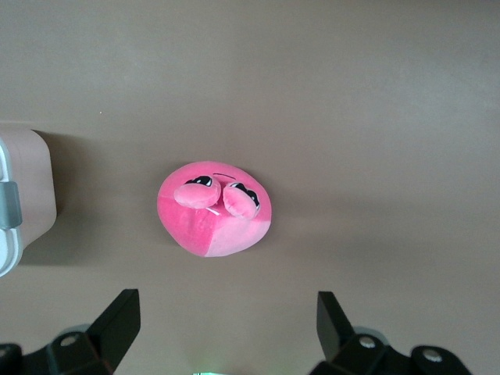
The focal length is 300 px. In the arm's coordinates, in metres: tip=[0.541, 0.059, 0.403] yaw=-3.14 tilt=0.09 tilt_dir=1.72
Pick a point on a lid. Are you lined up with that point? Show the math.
Lid: at (11, 219)
Spot straight below the gripper: (239, 199)
Error right in the picture ≈ -0.311 m
Error up in the picture ≈ -0.027 m
Picture right, in the arm's axes = (cos(yaw), sin(yaw)) = (cos(-3.14), sin(-3.14)) = (-1.000, -0.002)
Picture up, in the arm's axes = (-sin(yaw), cos(yaw)) = (0.002, -1.000)
Move = error right * picture right + error up * picture up = -0.311 * (-1.000, -0.002) + (-0.027) * (0.002, -1.000) = (0.311, 0.028) m
Goal = tip + move = (0.541, 0.059) + (0.311, 0.028) = (0.852, 0.087) m
Length of the move = sqrt(0.311^2 + 0.028^2) = 0.312 m
Lined up (within 0.02 m)? 0.312 >= 0.02, so no
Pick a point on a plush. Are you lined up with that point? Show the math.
Plush: at (214, 208)
Spot straight below the gripper: (239, 199)
Error right in the picture ≈ -0.036 m
Error up in the picture ≈ -0.020 m
Picture right, in the arm's axes = (cos(yaw), sin(yaw)) = (cos(-3.14), sin(-3.14)) = (-1.000, -0.002)
Picture up, in the arm's axes = (-sin(yaw), cos(yaw)) = (0.002, -1.000)
Move = error right * picture right + error up * picture up = -0.036 * (-1.000, -0.002) + (-0.020) * (0.002, -1.000) = (0.036, 0.020) m
Goal = tip + move = (0.541, 0.059) + (0.036, 0.020) = (0.577, 0.079) m
Length of the move = sqrt(0.036^2 + 0.020^2) = 0.041 m
Lined up (within 0.02 m)? 0.041 >= 0.02, so no
